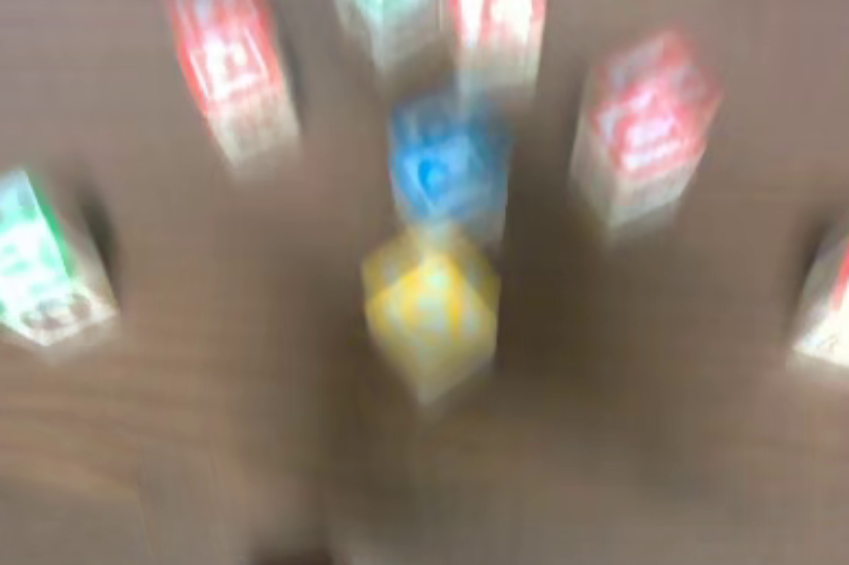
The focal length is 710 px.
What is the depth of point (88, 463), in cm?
24.0
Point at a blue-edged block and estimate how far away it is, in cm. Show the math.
Position in the image: (449, 139)
Edges: (391, 162), (506, 168)
Size in pixels = √((506 - 391)² + (168 - 162)²) = 115 px
Actual size ≈ 3.7 cm
Distance from the camera = focal length · actual size / size in pixels = 710 · 3.7 / 115 = 22.8 cm
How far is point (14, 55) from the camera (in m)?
0.285
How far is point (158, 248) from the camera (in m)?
0.259
